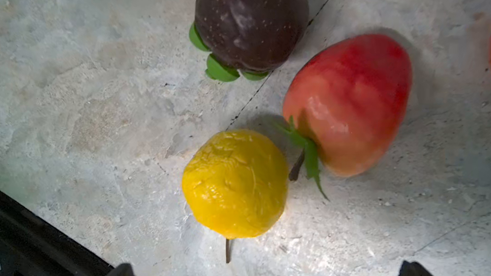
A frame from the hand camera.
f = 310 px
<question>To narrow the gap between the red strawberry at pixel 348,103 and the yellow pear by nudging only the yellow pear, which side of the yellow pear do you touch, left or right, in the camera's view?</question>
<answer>Left</answer>
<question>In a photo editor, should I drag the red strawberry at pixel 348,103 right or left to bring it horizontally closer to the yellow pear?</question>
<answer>Left</answer>
